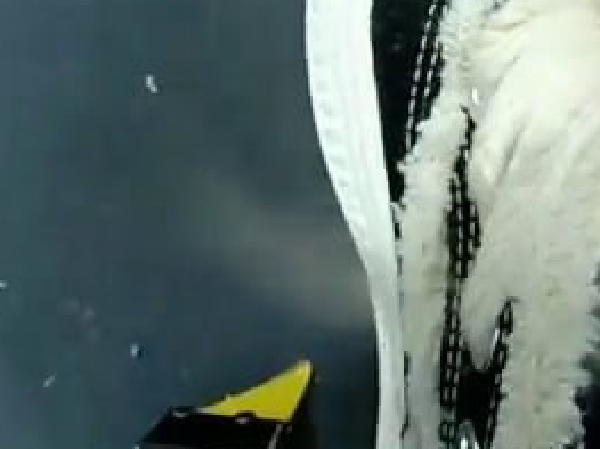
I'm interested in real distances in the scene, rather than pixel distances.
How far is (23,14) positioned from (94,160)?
0.158 feet

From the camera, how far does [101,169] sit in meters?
0.122

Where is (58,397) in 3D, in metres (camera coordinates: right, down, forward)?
(-0.077, 0.053, 0.130)

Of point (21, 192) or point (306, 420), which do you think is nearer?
point (21, 192)

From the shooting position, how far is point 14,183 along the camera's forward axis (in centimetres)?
11.9

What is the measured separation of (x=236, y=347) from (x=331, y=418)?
0.123 feet

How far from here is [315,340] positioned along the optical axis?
13.6cm

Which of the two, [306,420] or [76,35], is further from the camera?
[306,420]

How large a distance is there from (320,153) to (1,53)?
98 mm

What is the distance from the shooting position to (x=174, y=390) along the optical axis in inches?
5.25

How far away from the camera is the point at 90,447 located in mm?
133

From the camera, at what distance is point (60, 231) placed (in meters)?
0.123

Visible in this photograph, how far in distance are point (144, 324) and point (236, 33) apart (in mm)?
83

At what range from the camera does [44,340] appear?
0.416ft

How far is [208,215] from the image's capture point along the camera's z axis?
12.7 cm

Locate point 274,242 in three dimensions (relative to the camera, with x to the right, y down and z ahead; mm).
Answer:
(-7, 5, 130)

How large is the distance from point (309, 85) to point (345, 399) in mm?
92

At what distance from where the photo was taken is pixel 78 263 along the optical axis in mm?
125

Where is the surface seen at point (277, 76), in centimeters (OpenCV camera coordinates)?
(-0.7, -3.9, 12.3)

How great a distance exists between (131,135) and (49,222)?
0.111ft
